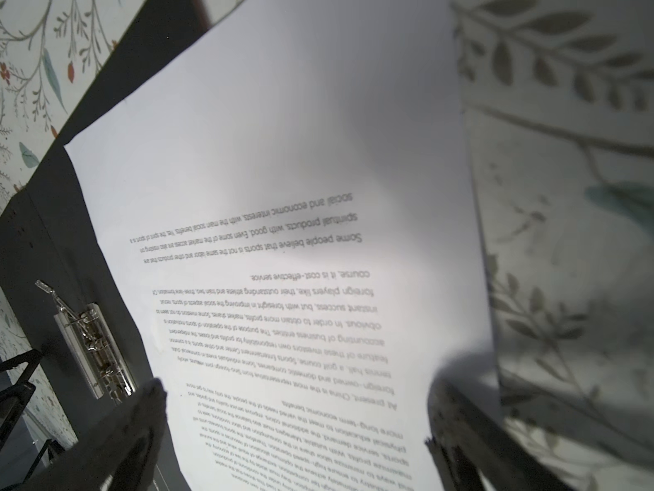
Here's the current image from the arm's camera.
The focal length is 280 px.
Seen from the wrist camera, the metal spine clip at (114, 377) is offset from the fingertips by sixteen centimetres to the left.
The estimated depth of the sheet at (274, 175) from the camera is ten centimetres.
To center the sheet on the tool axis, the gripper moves one centimetre to the left and six centimetres up.
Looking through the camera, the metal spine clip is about twenty-five centimetres away.
